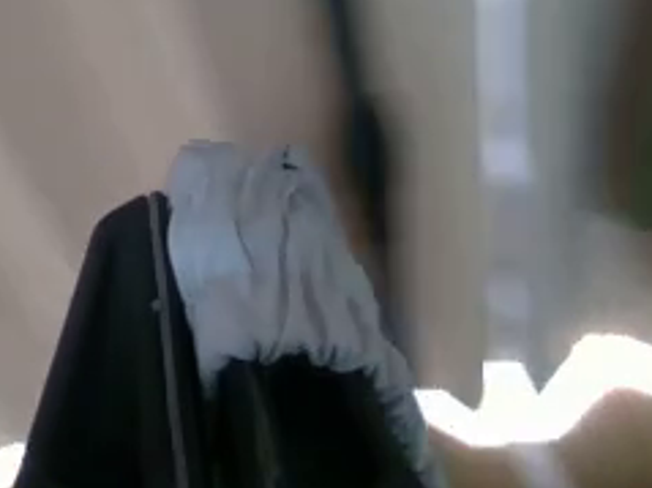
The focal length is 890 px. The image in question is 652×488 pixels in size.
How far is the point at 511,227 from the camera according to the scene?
3.050ft

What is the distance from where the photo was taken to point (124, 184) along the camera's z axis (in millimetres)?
795

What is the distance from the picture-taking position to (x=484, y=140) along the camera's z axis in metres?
0.819

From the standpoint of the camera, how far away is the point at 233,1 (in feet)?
2.123

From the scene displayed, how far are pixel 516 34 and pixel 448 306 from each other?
0.377 meters

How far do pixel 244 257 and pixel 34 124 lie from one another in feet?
2.122

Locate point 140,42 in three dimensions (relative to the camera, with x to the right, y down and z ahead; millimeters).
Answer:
(-143, -156, 670)

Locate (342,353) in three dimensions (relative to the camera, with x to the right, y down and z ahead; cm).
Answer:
(0.1, 1.3, 10.8)

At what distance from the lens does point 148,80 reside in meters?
0.702

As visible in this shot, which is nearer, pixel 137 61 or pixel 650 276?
pixel 137 61

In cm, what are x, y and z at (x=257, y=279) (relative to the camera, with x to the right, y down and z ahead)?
(-0.9, 0.4, 11.5)

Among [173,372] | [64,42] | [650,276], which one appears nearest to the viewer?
[173,372]

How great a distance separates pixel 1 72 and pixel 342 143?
295mm

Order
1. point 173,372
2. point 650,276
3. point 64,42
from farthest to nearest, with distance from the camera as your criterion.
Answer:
point 650,276, point 64,42, point 173,372

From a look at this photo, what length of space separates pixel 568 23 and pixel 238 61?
24.8 centimetres

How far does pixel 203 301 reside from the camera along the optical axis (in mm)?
112

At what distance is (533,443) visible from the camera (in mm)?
1176

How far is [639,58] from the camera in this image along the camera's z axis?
0.770 m

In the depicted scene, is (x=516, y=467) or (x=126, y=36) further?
(x=516, y=467)

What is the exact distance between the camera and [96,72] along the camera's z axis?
68.2 cm

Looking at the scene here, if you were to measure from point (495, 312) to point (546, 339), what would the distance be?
108 millimetres

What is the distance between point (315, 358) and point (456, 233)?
82.1 centimetres
